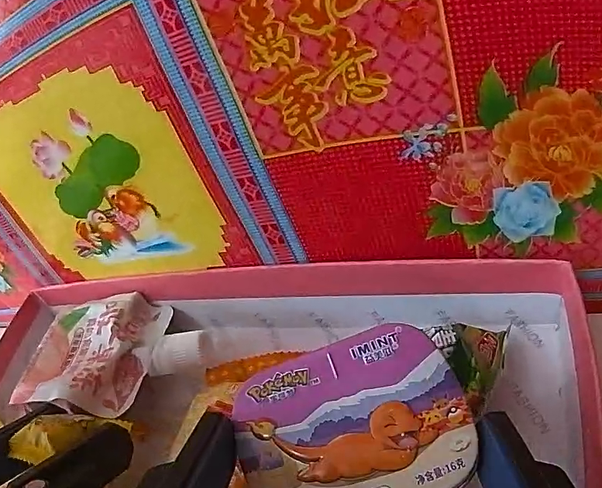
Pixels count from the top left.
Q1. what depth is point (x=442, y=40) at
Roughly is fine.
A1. The camera is 11 centimetres from point (x=442, y=40).

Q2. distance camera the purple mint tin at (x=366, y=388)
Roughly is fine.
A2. About 11 centimetres from the camera.

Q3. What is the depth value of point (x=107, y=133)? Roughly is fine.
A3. Depth: 16 centimetres.

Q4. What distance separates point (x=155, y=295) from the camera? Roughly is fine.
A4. Approximately 22 centimetres.

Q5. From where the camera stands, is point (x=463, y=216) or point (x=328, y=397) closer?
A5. Point (x=328, y=397) is the nearer one.

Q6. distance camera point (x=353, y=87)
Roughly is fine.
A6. About 13 centimetres from the camera.

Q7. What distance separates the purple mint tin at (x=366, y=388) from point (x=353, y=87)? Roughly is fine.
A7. Just about 8 centimetres.

